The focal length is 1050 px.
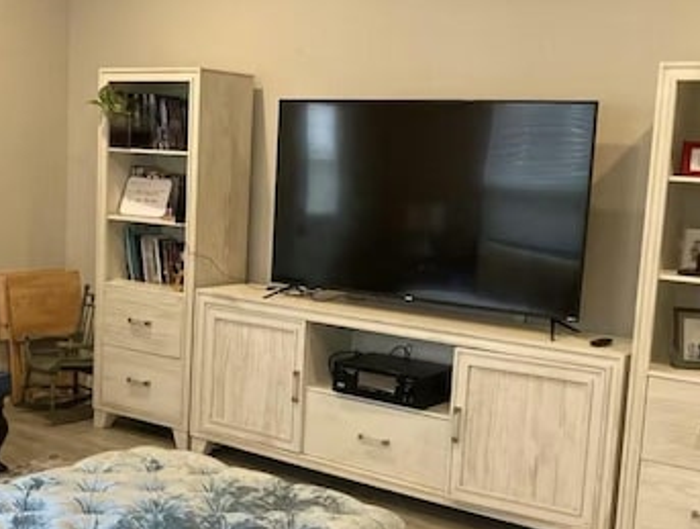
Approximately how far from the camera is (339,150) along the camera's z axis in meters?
4.46

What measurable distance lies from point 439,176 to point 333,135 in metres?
0.54

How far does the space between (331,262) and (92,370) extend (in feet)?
5.01

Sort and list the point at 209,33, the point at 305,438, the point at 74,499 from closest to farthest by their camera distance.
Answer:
the point at 74,499 → the point at 305,438 → the point at 209,33

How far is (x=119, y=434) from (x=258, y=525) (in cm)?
249

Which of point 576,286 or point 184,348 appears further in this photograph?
point 184,348

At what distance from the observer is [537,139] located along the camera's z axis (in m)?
4.00

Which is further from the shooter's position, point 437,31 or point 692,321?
point 437,31

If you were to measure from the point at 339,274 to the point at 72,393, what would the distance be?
1.90 m

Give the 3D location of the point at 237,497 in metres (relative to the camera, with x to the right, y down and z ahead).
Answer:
(-0.32, 0.66, 2.94)

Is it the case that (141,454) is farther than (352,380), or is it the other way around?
(352,380)

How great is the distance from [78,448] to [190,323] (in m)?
0.78

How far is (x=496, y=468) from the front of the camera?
394 centimetres

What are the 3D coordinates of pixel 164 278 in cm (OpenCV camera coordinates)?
(-90, 7, 502)

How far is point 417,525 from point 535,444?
1.98ft

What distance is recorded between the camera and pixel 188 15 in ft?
17.4

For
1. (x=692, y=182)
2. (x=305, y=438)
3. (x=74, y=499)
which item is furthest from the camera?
(x=305, y=438)

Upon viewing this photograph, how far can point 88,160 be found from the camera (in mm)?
5807

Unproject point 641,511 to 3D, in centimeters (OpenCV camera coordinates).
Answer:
(99, 85, 368)

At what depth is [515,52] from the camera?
438cm

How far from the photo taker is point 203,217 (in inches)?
189

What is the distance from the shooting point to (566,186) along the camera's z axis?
394cm

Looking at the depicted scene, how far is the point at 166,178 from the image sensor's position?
5.05 meters
